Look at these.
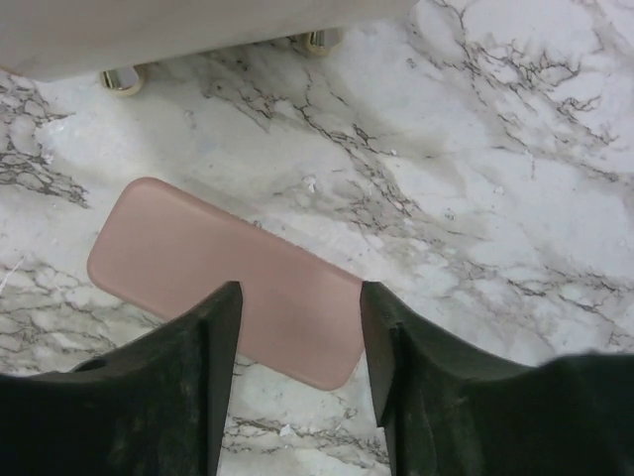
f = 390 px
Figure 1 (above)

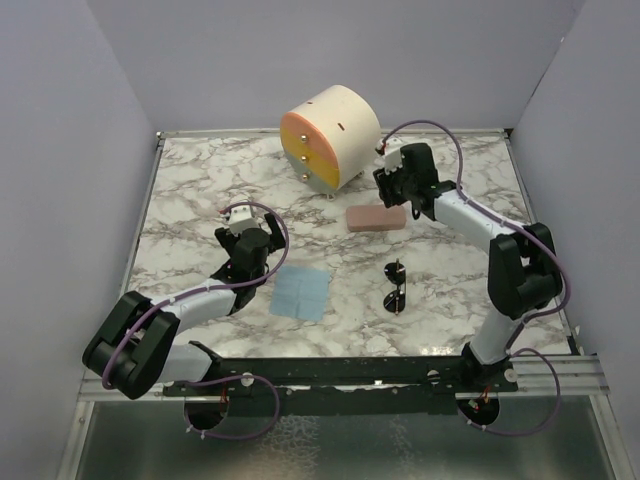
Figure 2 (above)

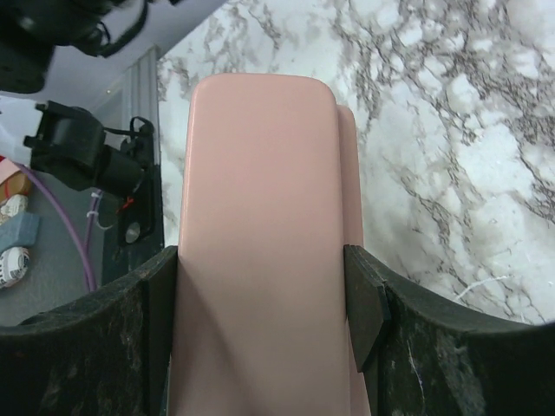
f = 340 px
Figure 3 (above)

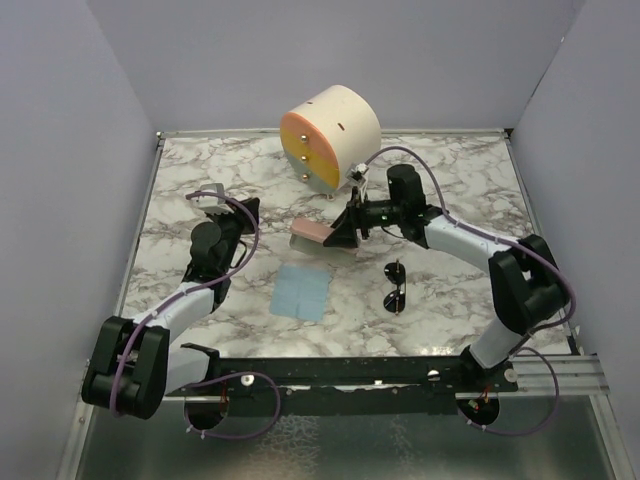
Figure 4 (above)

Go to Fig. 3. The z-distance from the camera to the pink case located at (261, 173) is 13.8cm.
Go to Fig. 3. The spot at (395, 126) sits 31.0cm from the camera.
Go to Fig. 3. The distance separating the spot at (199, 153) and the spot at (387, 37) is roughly 29.5cm.
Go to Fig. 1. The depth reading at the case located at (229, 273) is 21.6cm.
